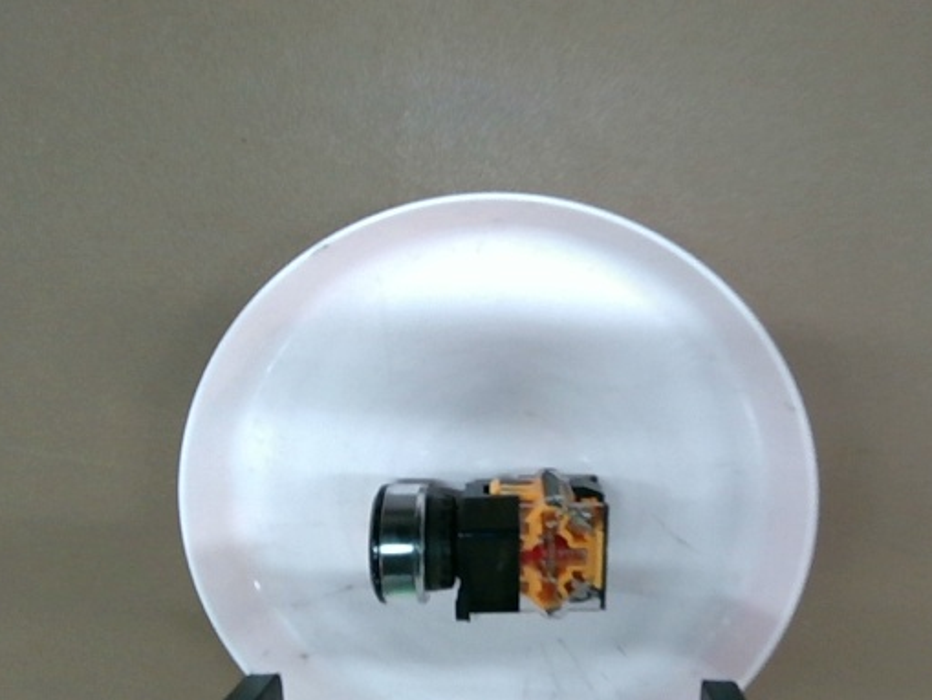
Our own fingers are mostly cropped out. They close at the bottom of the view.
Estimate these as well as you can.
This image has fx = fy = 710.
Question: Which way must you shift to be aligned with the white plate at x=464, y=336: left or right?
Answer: Left

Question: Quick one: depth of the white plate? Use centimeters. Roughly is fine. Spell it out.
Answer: Twenty-one centimetres

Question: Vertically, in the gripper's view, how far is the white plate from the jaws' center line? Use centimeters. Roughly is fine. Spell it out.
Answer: Up eight centimetres

